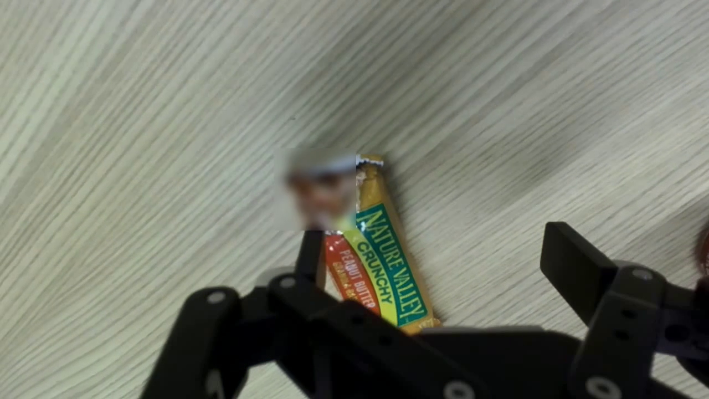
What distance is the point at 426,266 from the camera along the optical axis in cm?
21.4

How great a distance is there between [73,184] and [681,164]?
0.294 m

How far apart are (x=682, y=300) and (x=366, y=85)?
5.34 inches

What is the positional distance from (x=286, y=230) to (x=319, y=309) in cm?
11.5

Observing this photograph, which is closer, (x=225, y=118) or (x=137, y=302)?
(x=225, y=118)

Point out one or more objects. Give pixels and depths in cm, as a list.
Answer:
- granola bar [380,261]: 19.5 cm
- tabletop [476,139]: 18.8 cm
- blurred square [316,189]: 19.1 cm
- table [165,139]: 19.6 cm

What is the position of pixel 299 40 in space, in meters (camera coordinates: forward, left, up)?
(0.176, 0.025, 0.069)

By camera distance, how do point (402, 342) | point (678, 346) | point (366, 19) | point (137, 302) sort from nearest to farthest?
1. point (402, 342)
2. point (678, 346)
3. point (366, 19)
4. point (137, 302)

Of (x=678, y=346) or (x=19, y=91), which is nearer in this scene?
(x=678, y=346)

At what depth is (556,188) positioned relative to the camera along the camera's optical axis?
7.65 inches

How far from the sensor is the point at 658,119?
180 mm

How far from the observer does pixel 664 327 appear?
0.114 meters

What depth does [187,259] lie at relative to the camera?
22.1cm

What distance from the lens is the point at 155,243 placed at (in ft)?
0.716

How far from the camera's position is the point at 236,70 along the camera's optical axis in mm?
182

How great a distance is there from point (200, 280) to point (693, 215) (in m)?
0.254

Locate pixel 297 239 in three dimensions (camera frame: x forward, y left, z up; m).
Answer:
(0.213, 0.031, -0.021)

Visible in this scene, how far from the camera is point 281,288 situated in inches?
4.45
